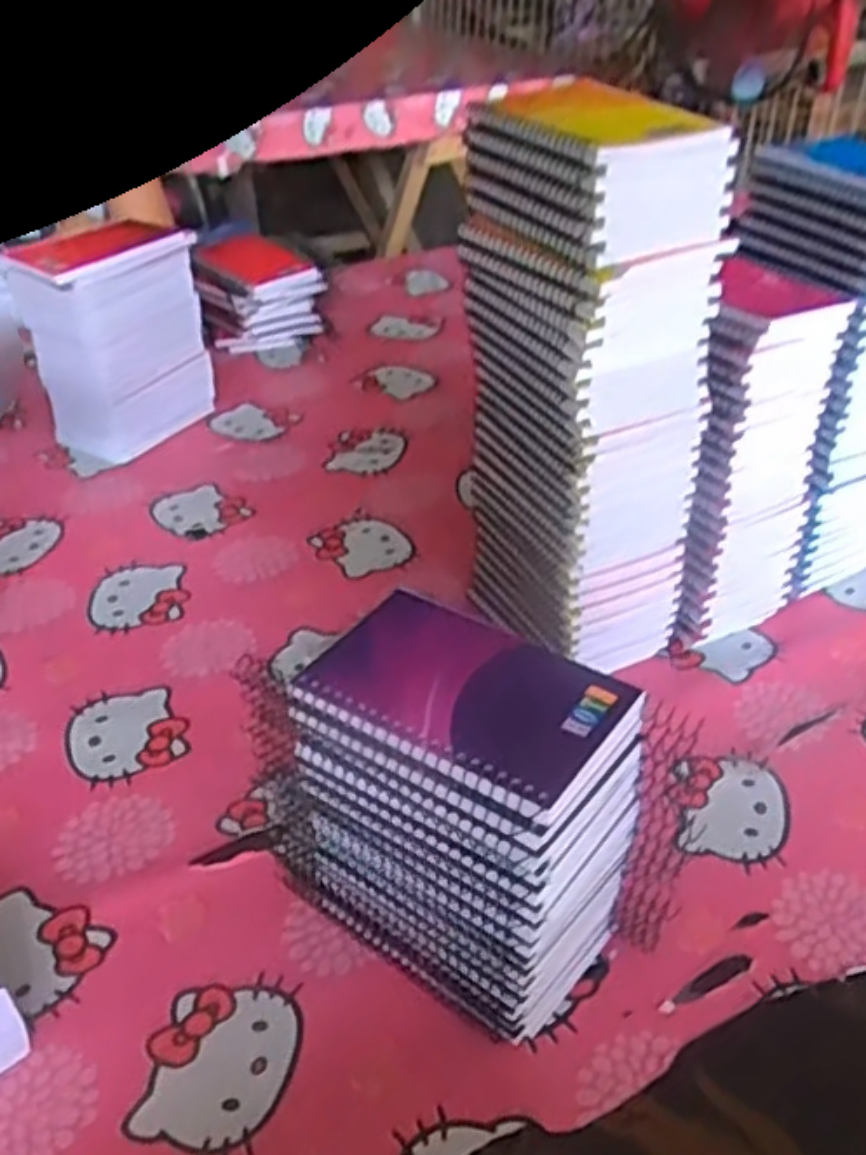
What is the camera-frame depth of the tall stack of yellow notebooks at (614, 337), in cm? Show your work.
Edge pixels: (607, 86), (566, 656)
Real size parallel to the image plane ~ 36.0 cm
Apparent size = sqrt((607 - 566)**2 + (656 - 86)**2) = 571 px
Focal length ~ 1000 px
Depth = focal length * real size / apparent size = 1000 * 36.0 / 571 = 63.0 cm
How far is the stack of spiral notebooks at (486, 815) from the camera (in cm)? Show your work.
Edge pixels: (497, 628), (497, 1037)
Real size parallel to the image plane ~ 19.7 cm
Apparent size = 1037 - 628 = 409 px
Depth = focal length * real size / apparent size = 1000 * 19.7 / 409 = 48.2 cm
